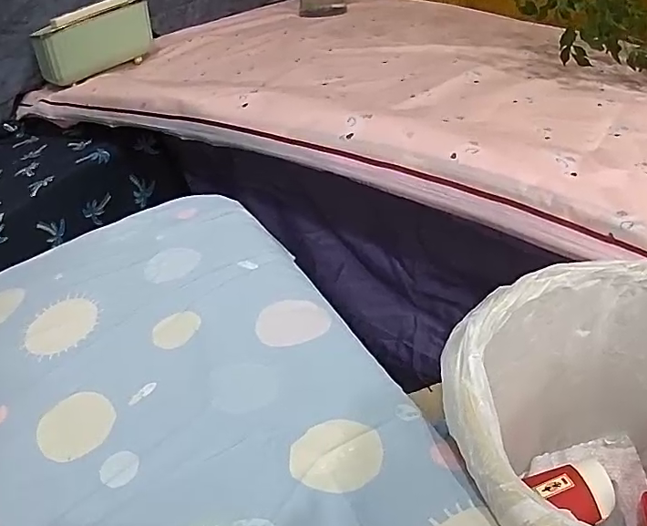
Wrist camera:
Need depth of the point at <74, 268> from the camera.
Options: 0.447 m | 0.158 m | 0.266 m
0.447 m
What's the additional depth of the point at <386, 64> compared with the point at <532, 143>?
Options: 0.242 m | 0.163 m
0.242 m
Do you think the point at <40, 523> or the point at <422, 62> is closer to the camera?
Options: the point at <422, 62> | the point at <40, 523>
the point at <40, 523>
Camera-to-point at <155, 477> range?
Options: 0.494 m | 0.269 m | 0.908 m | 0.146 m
0.269 m
